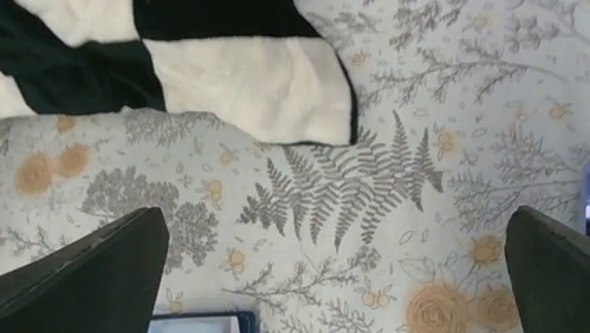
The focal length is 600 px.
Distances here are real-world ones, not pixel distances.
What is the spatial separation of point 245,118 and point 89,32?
118mm

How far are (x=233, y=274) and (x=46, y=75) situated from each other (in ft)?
0.646

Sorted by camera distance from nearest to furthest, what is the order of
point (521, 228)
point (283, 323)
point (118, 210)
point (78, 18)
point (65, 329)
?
point (65, 329) → point (521, 228) → point (78, 18) → point (283, 323) → point (118, 210)

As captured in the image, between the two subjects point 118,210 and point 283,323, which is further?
point 118,210

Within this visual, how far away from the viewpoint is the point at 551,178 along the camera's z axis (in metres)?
0.394

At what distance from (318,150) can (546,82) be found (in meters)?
0.172

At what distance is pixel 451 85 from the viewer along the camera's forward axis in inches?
17.01

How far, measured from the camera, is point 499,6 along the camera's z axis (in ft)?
1.421

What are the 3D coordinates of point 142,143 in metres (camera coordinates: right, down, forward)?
(-0.127, -0.020, 0.512)

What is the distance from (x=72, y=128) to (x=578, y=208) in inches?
16.40

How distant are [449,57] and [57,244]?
353 mm

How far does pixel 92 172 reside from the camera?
0.522 m

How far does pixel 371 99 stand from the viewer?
45.1 cm

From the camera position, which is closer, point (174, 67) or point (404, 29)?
point (174, 67)

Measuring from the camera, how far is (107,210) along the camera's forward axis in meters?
0.508

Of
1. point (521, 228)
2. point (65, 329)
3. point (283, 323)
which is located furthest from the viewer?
point (283, 323)

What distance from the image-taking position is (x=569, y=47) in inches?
16.09

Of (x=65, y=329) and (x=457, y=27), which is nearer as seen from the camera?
(x=65, y=329)

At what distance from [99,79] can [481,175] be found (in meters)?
0.276

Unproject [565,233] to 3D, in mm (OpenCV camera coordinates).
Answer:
(55, 14, 118)

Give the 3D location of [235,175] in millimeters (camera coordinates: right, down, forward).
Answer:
(-46, 7, 475)

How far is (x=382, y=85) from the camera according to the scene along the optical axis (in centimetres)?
45.1

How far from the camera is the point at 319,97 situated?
1.421 feet
